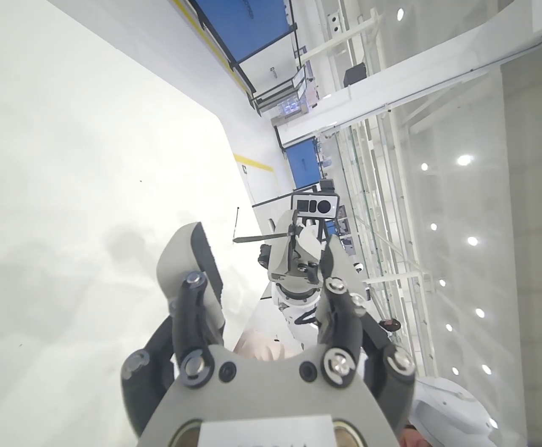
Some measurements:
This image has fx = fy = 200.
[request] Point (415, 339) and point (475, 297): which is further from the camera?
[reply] point (415, 339)
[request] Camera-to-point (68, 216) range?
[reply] 0.20 meters
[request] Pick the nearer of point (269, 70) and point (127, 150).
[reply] point (127, 150)
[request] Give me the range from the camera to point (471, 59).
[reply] 1.94 meters
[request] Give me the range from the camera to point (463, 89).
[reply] 2.33 meters
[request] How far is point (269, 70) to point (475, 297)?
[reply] 4.80 meters
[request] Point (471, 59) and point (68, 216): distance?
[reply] 3.59 meters
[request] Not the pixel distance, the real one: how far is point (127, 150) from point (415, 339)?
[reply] 6.06 meters
